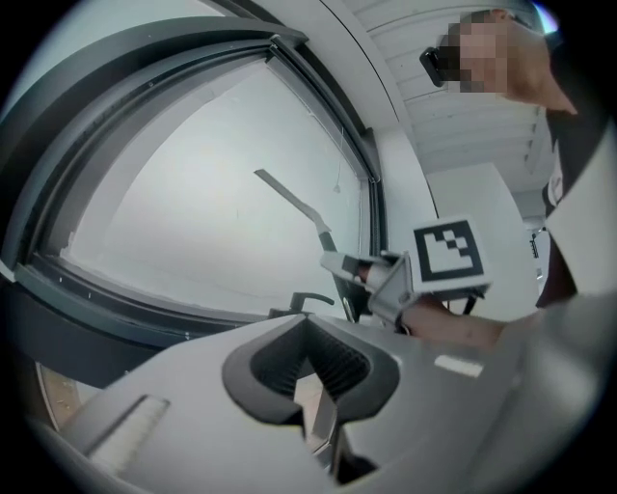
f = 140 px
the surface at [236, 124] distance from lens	240 mm
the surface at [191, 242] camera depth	179 mm
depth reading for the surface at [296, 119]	405 mm
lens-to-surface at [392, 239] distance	650 mm
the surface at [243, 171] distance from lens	254 mm
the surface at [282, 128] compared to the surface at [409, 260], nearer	the surface at [409, 260]
